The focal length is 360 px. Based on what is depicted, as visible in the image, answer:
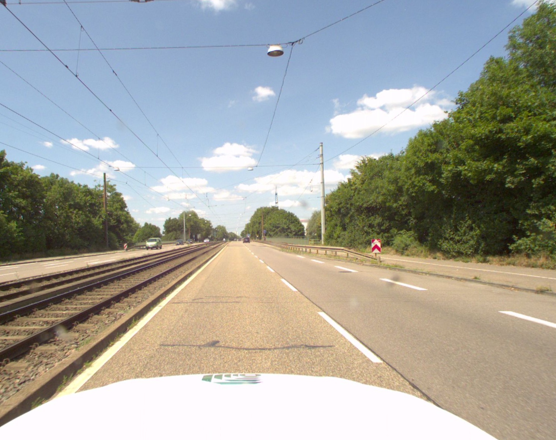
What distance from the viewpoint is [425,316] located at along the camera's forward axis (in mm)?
7120

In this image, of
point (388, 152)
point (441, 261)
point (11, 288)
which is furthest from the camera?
point (388, 152)

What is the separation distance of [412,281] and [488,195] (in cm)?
801

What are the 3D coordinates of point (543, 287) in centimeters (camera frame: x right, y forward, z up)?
(688, 1068, -180)

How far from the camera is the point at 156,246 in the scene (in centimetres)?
5695

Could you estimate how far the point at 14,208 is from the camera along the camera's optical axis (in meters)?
39.9

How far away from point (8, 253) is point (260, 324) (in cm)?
3538

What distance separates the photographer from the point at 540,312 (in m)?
7.83

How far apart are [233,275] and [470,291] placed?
7813mm

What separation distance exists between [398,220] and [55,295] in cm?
2496

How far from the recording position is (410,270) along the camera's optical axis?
16828mm

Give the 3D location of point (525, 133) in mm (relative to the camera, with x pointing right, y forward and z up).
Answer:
(9408, 15888, 3249)

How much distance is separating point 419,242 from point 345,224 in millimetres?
11860

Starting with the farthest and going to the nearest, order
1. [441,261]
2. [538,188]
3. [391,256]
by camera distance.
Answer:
[391,256] > [441,261] > [538,188]

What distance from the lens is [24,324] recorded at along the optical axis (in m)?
5.91

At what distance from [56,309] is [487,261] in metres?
17.7

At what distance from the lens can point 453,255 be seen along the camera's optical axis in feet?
66.5

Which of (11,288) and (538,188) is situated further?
(538,188)

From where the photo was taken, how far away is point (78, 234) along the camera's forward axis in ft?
151

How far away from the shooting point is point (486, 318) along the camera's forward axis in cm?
717

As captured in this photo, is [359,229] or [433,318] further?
[359,229]

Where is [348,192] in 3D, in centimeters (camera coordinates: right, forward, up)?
(573, 3281, 233)

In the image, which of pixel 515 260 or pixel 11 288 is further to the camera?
pixel 515 260
